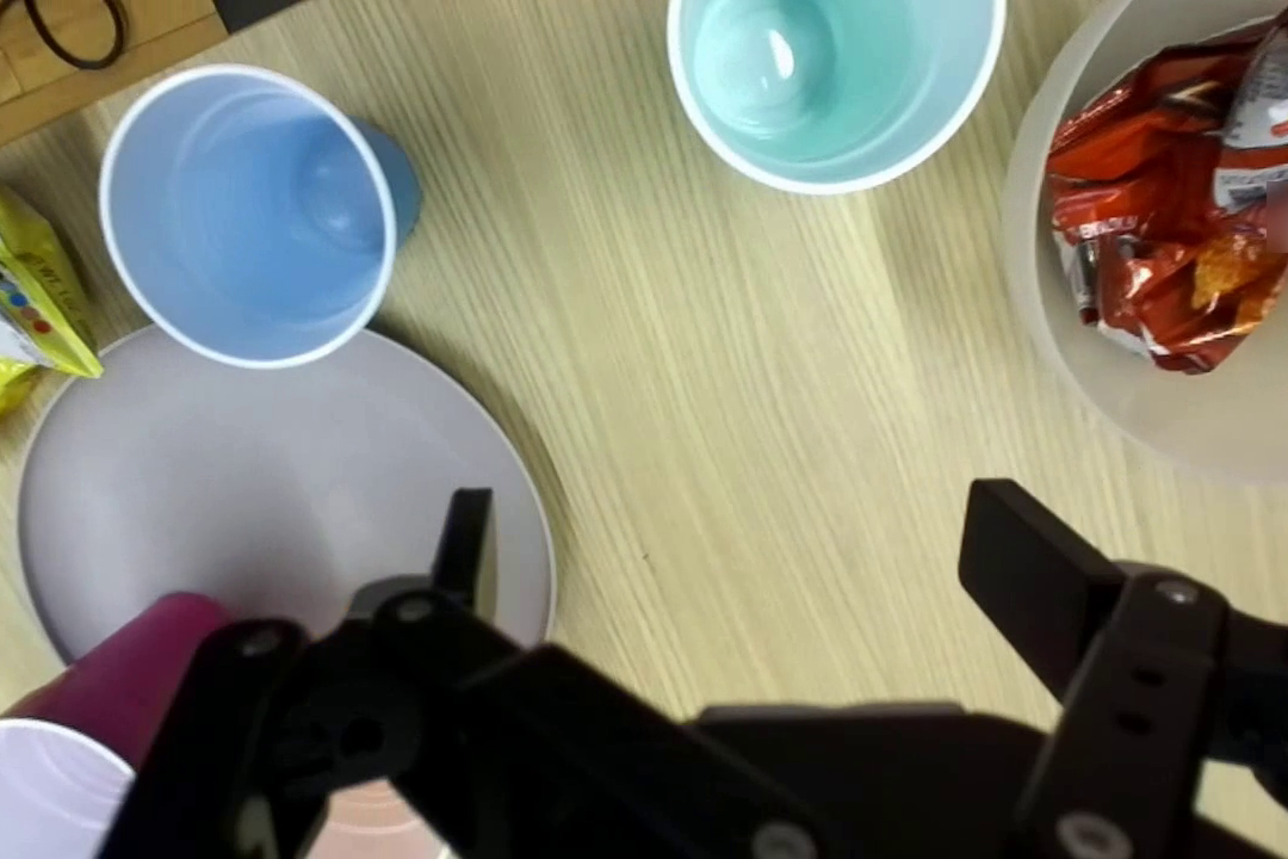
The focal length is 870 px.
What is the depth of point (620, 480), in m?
0.417
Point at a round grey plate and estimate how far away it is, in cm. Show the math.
Location: (237, 484)
Endpoints: (19, 496), (529, 480)
Size in pixels = √((529 - 19)² + (496 - 480)²) = 510 px
Actual size ≈ 25.4 cm
Depth = focal length × actual size / size in pixels = 870 × 25.4 / 510 = 43.3 cm
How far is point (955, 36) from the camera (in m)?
0.257
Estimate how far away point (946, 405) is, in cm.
39.5
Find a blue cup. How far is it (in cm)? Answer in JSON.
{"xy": [258, 195], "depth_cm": 35.0}
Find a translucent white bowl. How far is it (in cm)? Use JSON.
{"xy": [1233, 419], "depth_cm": 37.0}
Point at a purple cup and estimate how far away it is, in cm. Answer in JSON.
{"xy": [36, 771], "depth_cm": 37.3}
